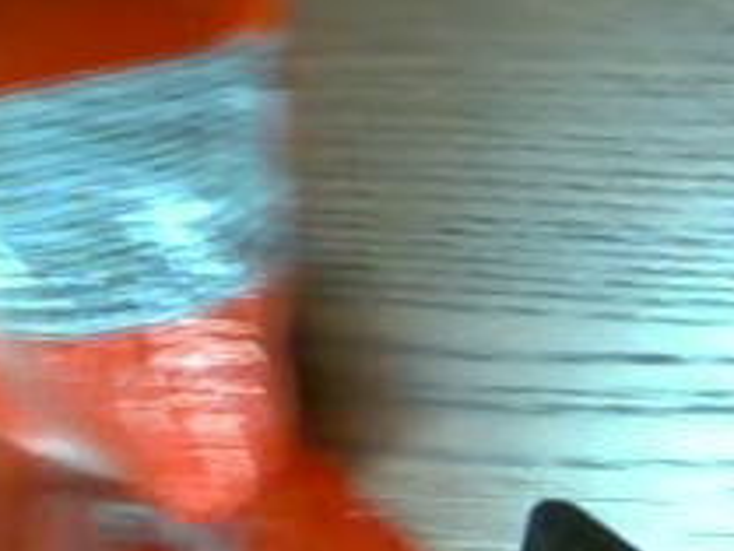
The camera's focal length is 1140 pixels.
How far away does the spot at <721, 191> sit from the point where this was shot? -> Approximately 17.0cm.
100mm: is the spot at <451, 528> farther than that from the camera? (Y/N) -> Y.
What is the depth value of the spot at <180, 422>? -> Approximately 14.3cm.
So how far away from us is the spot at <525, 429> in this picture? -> Approximately 19.0cm.
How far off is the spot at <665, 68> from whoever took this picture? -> Approximately 16.0cm.
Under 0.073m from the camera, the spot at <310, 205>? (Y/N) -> N.
